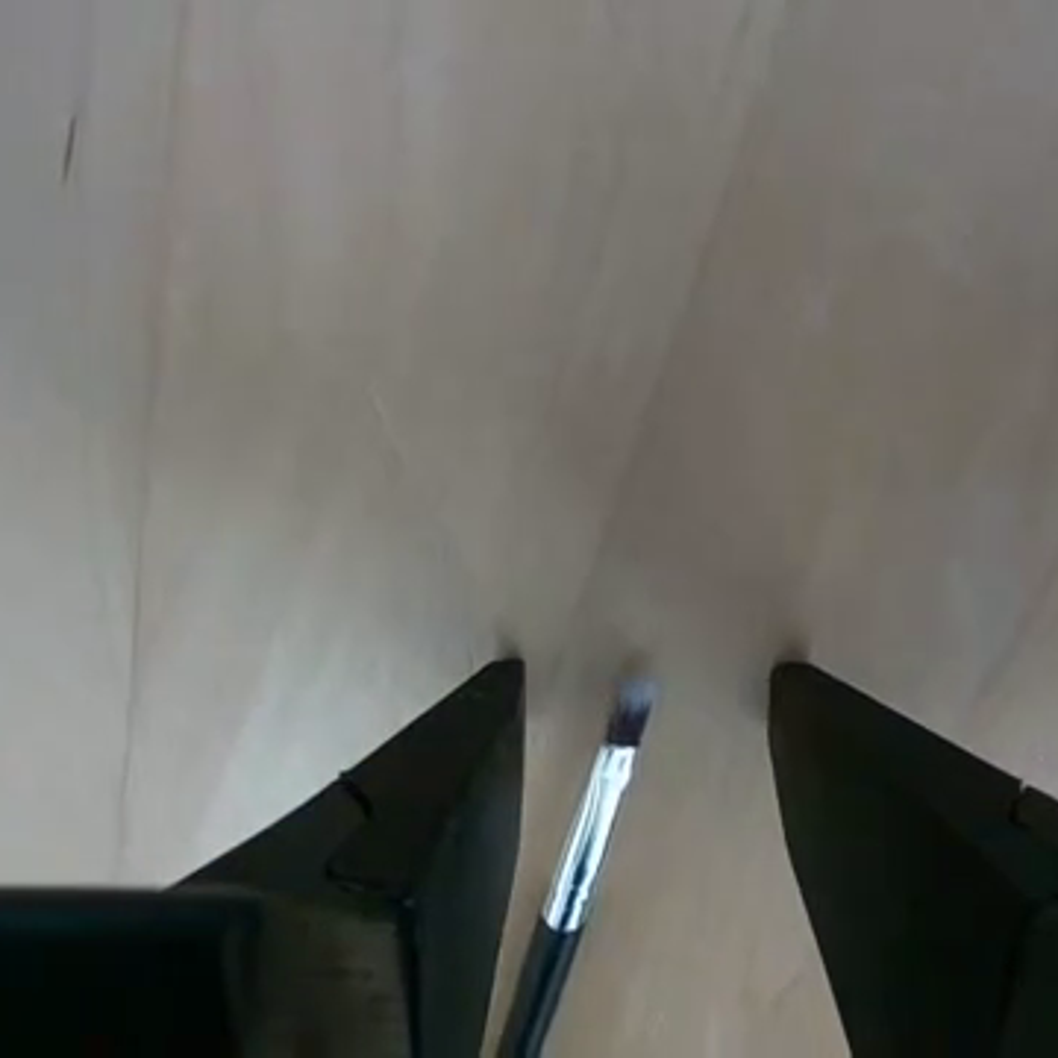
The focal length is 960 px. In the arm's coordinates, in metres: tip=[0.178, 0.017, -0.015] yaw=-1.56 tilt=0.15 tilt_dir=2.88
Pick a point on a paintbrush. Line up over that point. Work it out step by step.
Paintbrush: at (589, 830)
Where the gripper would land: (646, 704)
Error right in the image ≈ -0.006 m
Error up in the image ≈ -0.019 m
Image right, in the arm's axes = (cos(yaw), sin(yaw)) = (cos(-1.56), sin(-1.56)) = (0.011, -1.000)
Image up, in the arm's axes = (-sin(yaw), cos(yaw)) = (1.000, 0.011)
Move = error right × image right + error up × image up = -0.006 × (0.011, -1.000) + (-0.019) × (1.000, 0.011) = (-0.019, 0.006) m
New position = tip + move = (0.178, 0.017) + (-0.019, 0.006) = (0.159, 0.023) m
Length of the move = √((-0.019)² + 0.006²) = 0.01992 m
Lined up already (within 0.02 m)? 0.01992 < 0.02, so yes
